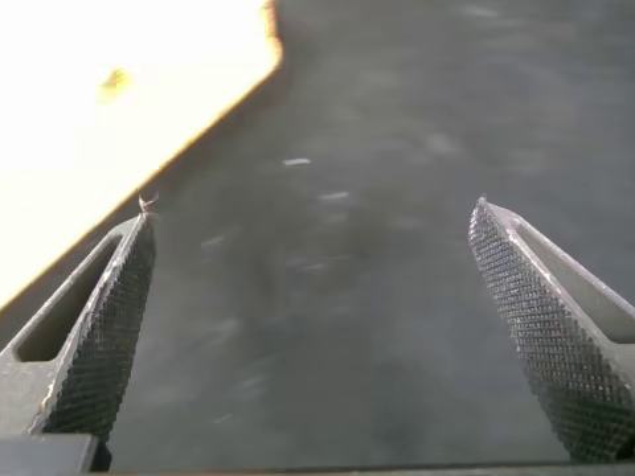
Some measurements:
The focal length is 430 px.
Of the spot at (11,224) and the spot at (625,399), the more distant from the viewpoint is the spot at (11,224).
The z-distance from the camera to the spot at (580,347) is 81 mm.
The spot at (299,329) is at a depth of 254 mm.
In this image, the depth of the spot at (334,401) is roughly 240 mm.
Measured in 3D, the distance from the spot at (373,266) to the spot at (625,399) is 197 mm.
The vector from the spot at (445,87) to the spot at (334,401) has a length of 227 mm.
